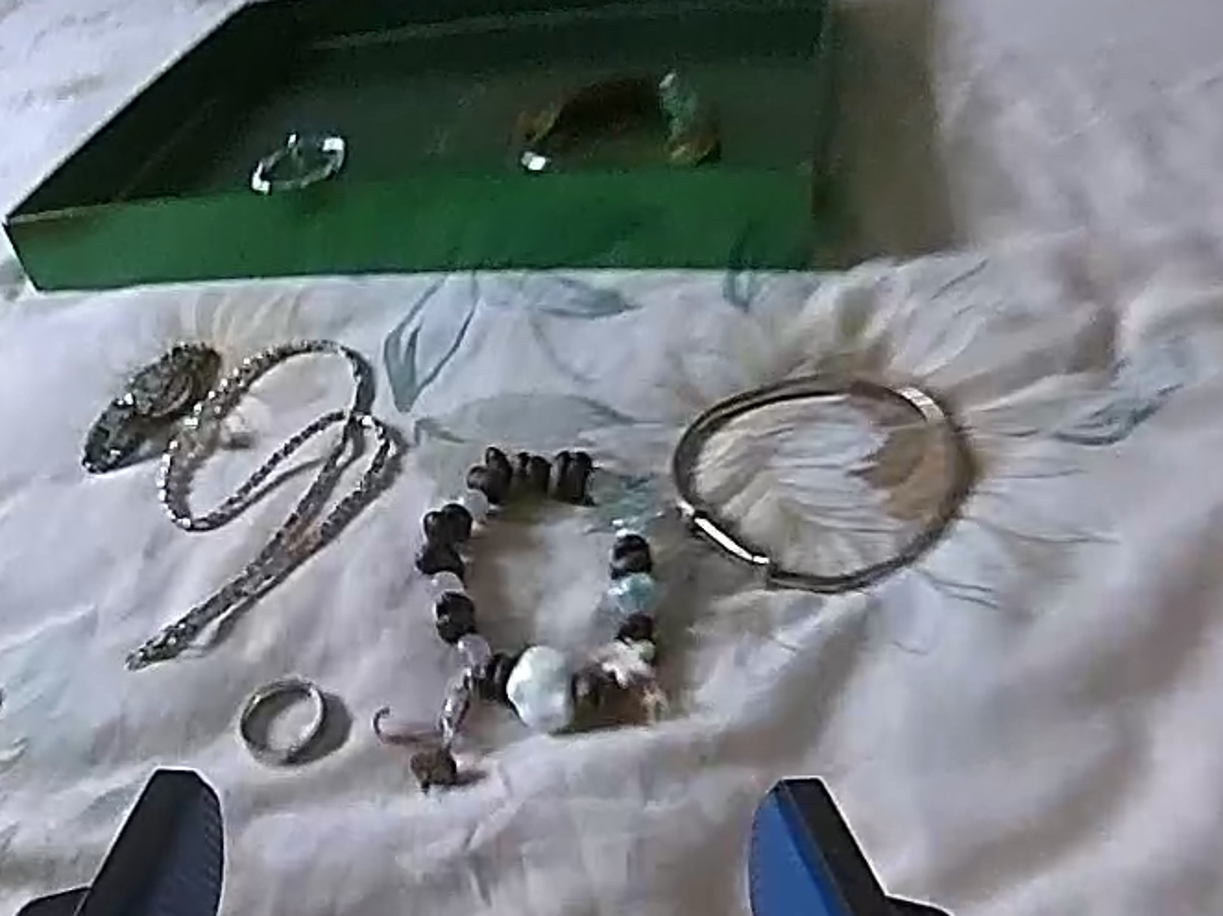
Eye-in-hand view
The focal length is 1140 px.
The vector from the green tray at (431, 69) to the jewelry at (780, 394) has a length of 0.29 metres.
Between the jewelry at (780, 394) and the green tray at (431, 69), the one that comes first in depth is the jewelry.
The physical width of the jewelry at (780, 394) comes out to 0.07 metres.
